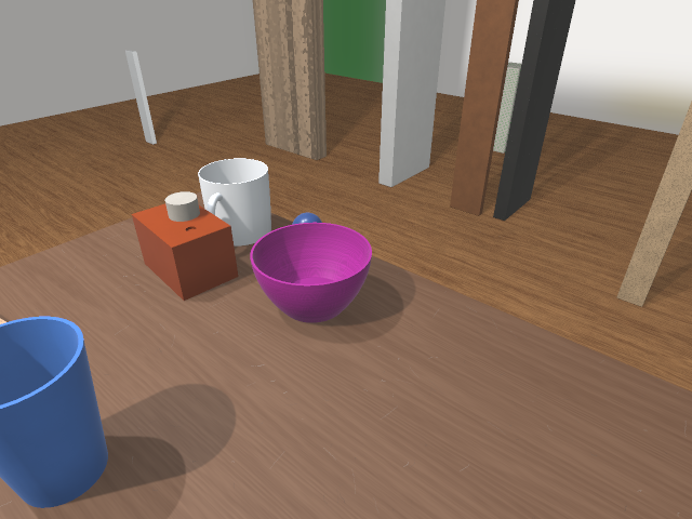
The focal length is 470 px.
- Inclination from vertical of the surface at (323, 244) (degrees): 18°
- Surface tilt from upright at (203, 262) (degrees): 0°
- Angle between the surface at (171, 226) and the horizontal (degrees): 1°
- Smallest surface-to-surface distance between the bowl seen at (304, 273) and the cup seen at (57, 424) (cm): 17.0 cm
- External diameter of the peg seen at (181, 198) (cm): 3.6 cm
